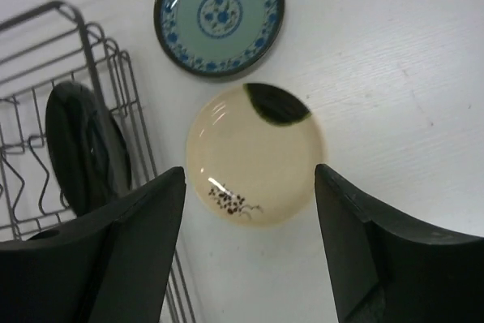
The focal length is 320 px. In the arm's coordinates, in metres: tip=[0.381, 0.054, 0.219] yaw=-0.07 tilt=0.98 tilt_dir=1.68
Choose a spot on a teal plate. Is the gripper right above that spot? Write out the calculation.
Teal plate: pixel (219, 12)
Going straight down, the gripper lands at: (304, 162)
Gap right in the image ≈ -0.091 m
Gap up in the image ≈ 0.168 m
Image right, in the arm's axes = (cos(yaw), sin(yaw)) = (cos(-0.07), sin(-0.07)) = (0.998, -0.070)
Image up, in the arm's axes = (-sin(yaw), cos(yaw)) = (0.070, 0.998)
Move = gap right × image right + gap up × image up = -0.091 × (0.998, -0.070) + 0.168 × (0.070, 0.998) = (-0.079, 0.174) m
Goal = tip + move = (0.381, 0.054) + (-0.079, 0.174) = (0.302, 0.228) m
Distance to move = √((-0.079)² + 0.174²) = 0.191 m
Lined up (within 0.02 m)? 0.191 ≥ 0.02, so no
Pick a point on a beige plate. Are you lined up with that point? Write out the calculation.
Beige plate: pixel (251, 166)
Going straight down, the gripper lands at: (304, 162)
Gap right in the image ≈ -0.057 m
Gap up in the image ≈ -0.004 m
Image right, in the arm's axes = (cos(yaw), sin(yaw)) = (cos(-0.07), sin(-0.07)) = (0.998, -0.070)
Image up, in the arm's axes = (-sin(yaw), cos(yaw)) = (0.070, 0.998)
Move = gap right × image right + gap up × image up = -0.057 × (0.998, -0.070) + (-0.004) × (0.070, 0.998) = (-0.057, 0.000) m
Goal = tip + move = (0.381, 0.054) + (-0.057, 0.000) = (0.324, 0.054) m
Distance to move = √((-0.057)² + 0.000²) = 0.057 m
Lined up (within 0.02 m)? 0.057 ≥ 0.02, so no
